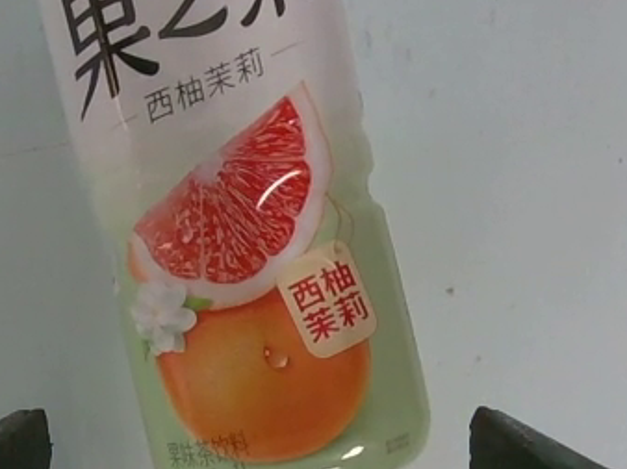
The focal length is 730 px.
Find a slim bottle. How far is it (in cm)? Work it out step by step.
Pixel: (193, 15)
Opposite edges: (94, 208), (369, 151)
Size in the image = √((369 − 94)² + (208 − 151)²) = 281 px
True size ≈ 6.9 cm
Distance = focal length × true size / size in the image = 730 × 6.9 / 281 = 17.9 cm
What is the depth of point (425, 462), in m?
0.27
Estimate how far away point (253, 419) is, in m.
0.18
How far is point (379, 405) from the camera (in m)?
0.18
